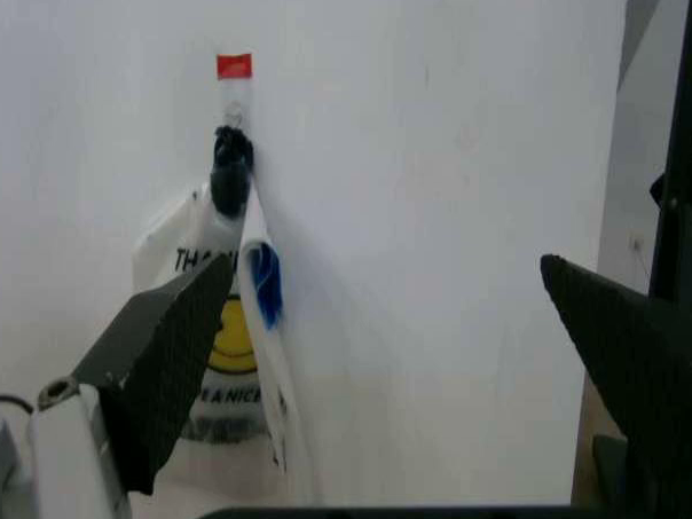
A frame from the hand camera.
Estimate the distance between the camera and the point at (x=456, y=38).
49.6 cm
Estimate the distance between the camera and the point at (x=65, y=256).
57.1 cm
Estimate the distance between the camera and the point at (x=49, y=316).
58.5 cm
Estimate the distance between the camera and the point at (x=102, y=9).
52.4 cm
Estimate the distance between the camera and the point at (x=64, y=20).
52.9 cm
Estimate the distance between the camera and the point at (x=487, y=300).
53.2 cm
